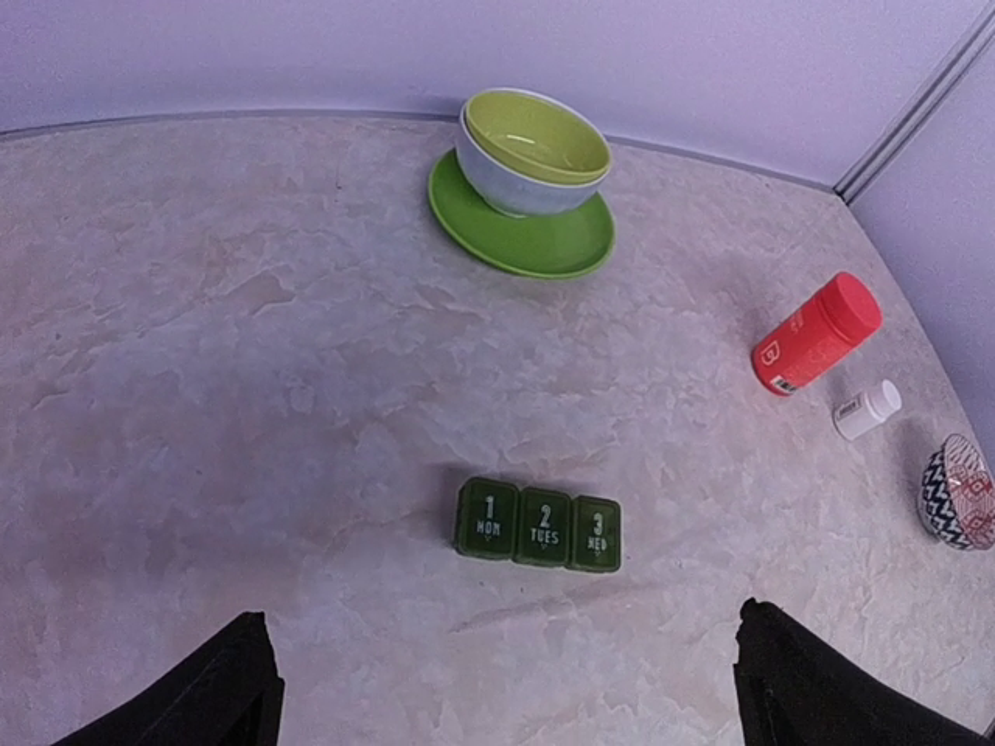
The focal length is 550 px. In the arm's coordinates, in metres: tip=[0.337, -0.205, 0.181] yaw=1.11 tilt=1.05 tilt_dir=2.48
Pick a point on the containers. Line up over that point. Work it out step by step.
Containers: pixel (540, 526)
Going straight down, the gripper lands at: (391, 666)
Offset right in the picture ≈ 0.070 m
Offset up in the picture ≈ 0.071 m
Picture right, in the arm's axes = (cos(yaw), sin(yaw)) = (cos(1.11), sin(1.11)) = (0.445, 0.896)
Picture up, in the arm's axes = (-sin(yaw), cos(yaw)) = (-0.896, 0.445)
Move = offset right × picture right + offset up × picture up = 0.070 × (0.445, 0.896) + 0.071 × (-0.896, 0.445) = (-0.032, 0.094) m
Goal = tip + move = (0.337, -0.205) + (-0.032, 0.094) = (0.305, -0.111) m
Distance to move = √((-0.032)² + 0.094²) = 0.099 m
Lined up already (within 0.02 m)? 0.099 ≥ 0.02, so no
